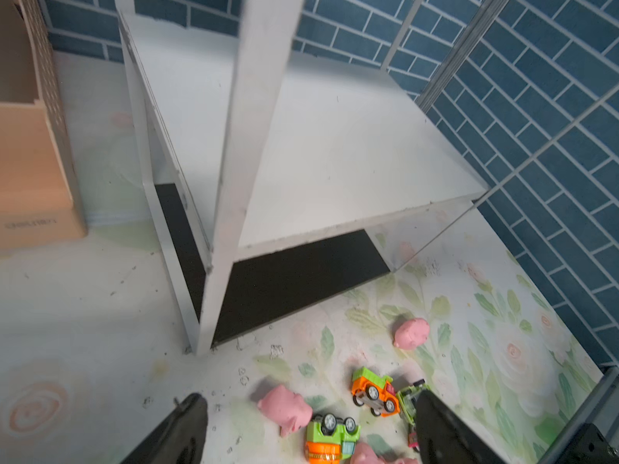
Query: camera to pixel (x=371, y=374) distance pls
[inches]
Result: 10.7 inches.
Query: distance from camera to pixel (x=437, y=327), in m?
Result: 0.378 meters.
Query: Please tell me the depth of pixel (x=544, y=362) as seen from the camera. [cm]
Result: 43.3 centimeters.
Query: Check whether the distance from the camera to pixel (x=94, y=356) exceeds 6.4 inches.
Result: Yes.
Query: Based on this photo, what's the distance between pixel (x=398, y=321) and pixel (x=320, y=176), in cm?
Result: 26.4 centimeters.
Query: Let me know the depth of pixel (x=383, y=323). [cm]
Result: 34.3 centimeters.
